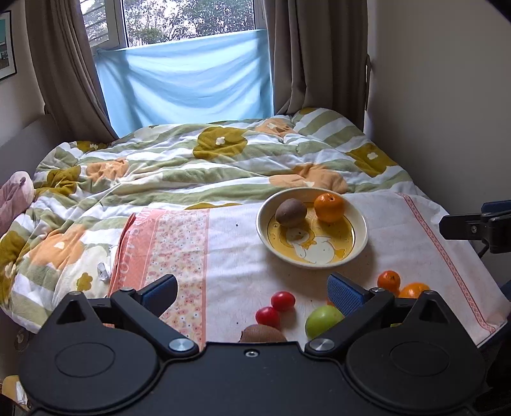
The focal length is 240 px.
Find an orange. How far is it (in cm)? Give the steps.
Pixel: (329, 205)
Edge pixels: (329, 192), (329, 222)
Span in pixels = 222 - 192 = 30 px
Real span: about 5.4 cm
Depth = focal length * real span / span in pixels = 240 * 5.4 / 30 = 43.2 cm
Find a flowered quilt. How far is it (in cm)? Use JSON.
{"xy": [89, 187], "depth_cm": 89.5}
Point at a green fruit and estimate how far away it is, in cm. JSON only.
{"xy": [325, 316], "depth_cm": 26.2}
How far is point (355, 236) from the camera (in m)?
0.395
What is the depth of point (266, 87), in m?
1.389
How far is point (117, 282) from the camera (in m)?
0.342
